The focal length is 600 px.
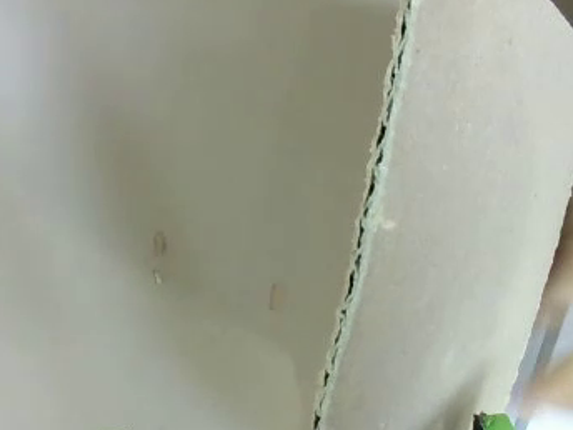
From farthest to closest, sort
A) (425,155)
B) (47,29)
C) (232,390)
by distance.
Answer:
1. (232,390)
2. (47,29)
3. (425,155)

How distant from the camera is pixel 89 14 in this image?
22.5cm

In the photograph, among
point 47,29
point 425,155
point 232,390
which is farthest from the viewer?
point 232,390

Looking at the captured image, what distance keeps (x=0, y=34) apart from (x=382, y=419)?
205 millimetres

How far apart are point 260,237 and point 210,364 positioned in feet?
0.21

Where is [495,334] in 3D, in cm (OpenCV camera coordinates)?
(5.3, 2.9, 14.5)

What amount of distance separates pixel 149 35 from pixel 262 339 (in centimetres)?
14.2

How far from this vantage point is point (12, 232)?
0.24 meters

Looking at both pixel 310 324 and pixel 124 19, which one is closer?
pixel 124 19

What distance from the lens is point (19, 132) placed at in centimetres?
22.9

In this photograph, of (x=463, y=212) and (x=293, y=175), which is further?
(x=293, y=175)

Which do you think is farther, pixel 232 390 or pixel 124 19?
pixel 232 390

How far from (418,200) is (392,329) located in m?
0.02

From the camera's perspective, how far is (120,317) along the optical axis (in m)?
0.26

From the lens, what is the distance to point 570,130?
15.3 centimetres

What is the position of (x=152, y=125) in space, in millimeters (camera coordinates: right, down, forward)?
(-54, -37, 240)

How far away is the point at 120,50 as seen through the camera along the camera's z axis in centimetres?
23.1

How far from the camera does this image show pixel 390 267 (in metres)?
0.10

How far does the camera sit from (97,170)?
0.785 feet

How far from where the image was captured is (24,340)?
24.7 cm

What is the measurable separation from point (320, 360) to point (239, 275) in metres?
0.06

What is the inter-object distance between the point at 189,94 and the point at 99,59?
3.9cm

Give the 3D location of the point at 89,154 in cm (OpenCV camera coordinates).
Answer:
(-8.0, -2.6, 23.7)
